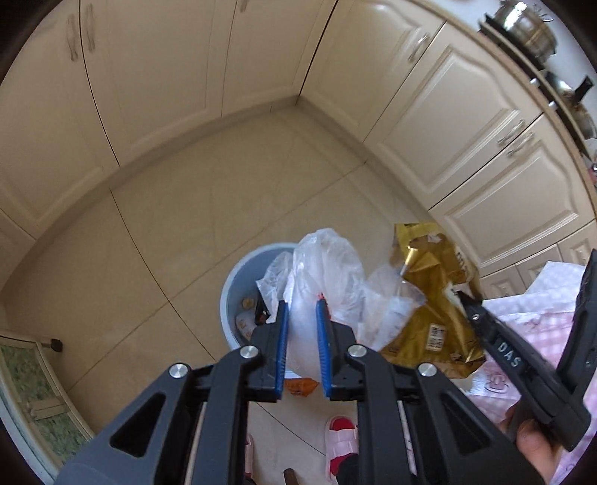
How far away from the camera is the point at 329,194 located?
2.769 ft

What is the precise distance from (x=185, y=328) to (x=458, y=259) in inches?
24.38

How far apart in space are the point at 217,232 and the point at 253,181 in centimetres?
23.0

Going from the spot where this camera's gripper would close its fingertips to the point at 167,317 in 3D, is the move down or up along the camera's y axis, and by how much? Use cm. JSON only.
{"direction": "down", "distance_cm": 14.9}

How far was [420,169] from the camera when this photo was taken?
0.780 m

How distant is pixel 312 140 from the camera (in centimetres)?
94.1

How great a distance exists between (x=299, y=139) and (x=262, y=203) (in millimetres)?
388

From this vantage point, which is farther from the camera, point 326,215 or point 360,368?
point 326,215

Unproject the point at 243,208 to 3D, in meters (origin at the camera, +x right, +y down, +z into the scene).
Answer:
(-0.184, -0.133, 0.724)

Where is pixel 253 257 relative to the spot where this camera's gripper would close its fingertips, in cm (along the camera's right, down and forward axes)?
(-8.4, -2.2, 27.2)

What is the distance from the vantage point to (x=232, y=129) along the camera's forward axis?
2.758 ft

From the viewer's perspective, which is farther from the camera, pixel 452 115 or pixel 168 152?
pixel 168 152

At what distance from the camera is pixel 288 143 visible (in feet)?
2.932

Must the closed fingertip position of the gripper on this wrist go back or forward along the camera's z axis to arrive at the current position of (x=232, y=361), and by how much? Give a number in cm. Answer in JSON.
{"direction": "back", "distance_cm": 6.1}

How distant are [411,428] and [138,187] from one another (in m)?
0.884

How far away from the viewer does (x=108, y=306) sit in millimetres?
481

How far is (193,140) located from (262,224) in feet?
1.502

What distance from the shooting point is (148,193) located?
25.23 inches

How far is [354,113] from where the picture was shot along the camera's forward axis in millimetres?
826

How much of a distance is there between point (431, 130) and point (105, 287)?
1188 mm

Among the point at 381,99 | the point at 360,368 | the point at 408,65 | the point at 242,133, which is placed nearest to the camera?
the point at 360,368

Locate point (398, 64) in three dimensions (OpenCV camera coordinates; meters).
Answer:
(0.342, -0.648, 0.552)

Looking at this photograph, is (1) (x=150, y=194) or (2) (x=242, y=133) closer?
(1) (x=150, y=194)

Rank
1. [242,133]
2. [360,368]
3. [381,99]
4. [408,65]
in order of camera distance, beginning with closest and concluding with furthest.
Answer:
[360,368] → [408,65] → [381,99] → [242,133]

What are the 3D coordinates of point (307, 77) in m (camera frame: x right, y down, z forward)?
(0.030, -0.798, 0.845)

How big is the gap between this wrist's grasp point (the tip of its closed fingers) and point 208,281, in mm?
545

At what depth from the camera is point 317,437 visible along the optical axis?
508 millimetres
